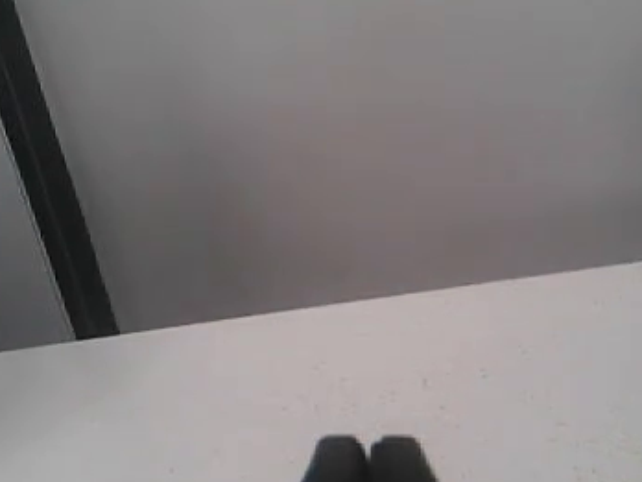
Camera-wise, the surface at (290, 477) or the surface at (104, 300), which is closer? Answer in a sentence.
It looks like the surface at (290, 477) is nearer.

Camera-wise, the dark vertical strip near (15, 100) or the surface at (497, 364), which is closer? Answer in a sentence.
It looks like the surface at (497, 364) is nearer.

For this image, determine the depth of the surface at (131, 61). Measure in meters. Answer in a sentence.
The depth is 1.091 m.

please estimate depth for the surface at (395, 56)
Measure in meters. Tell me briefly.
Looks like 1.067 m.

